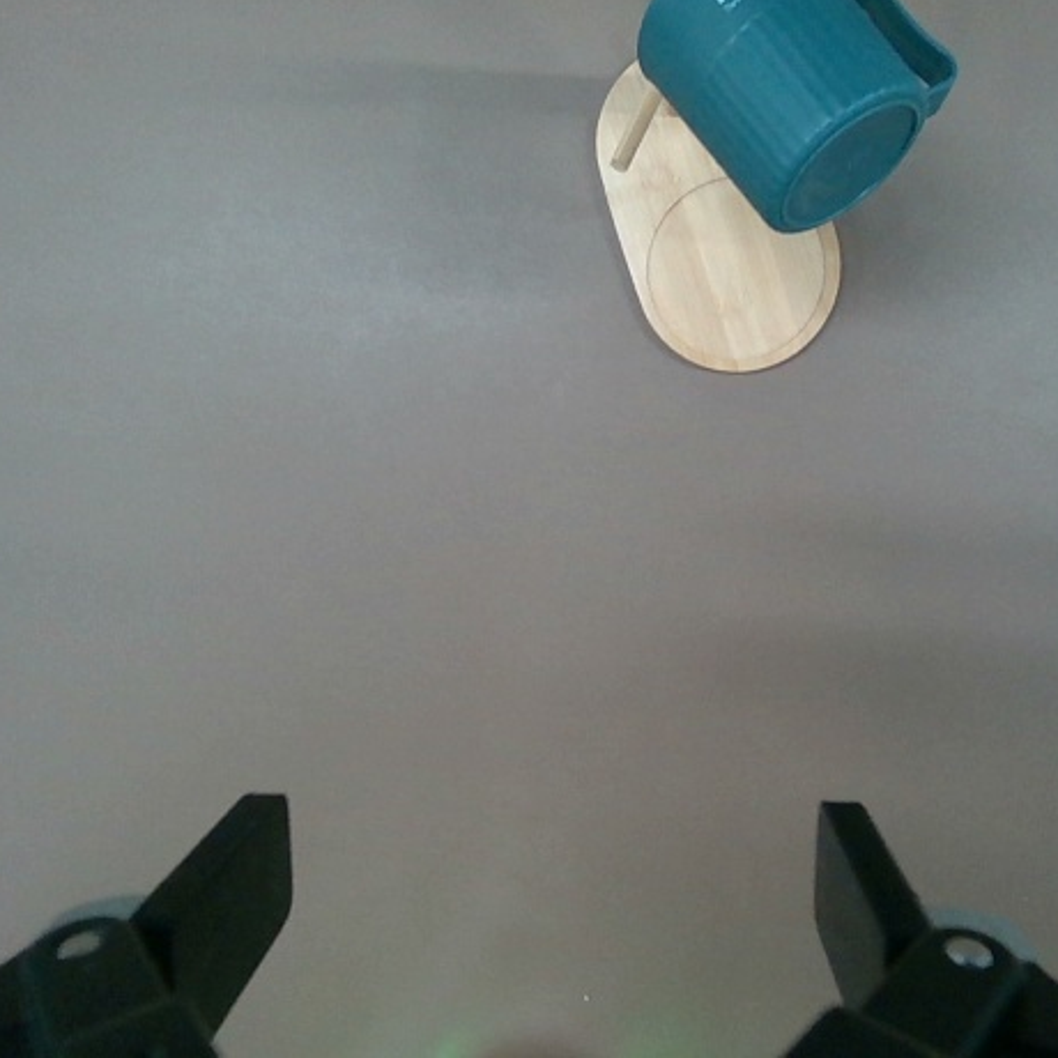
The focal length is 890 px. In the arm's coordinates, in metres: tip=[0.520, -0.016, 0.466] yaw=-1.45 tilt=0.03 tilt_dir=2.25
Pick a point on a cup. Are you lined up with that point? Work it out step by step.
Cup: pixel (796, 67)
Spot straight below the gripper: (618, 532)
Error right in the image ~ 0.078 m
Error up in the image ~ 0.207 m
Image right, in the arm's axes = (cos(yaw), sin(yaw)) = (cos(-1.45), sin(-1.45)) = (0.121, -0.993)
Image up, in the arm's axes = (-sin(yaw), cos(yaw)) = (0.993, 0.121)
Move = error right * image right + error up * image up = 0.078 * (0.121, -0.993) + 0.207 * (0.993, 0.121) = (0.215, -0.052) m
New position = tip + move = (0.520, -0.016) + (0.215, -0.052) = (0.735, -0.068) m
Length of the move = sqrt(0.215**2 + (-0.052)**2) = 0.221 m
Lined up (within 0.02 m)? 0.221 >= 0.02, so no
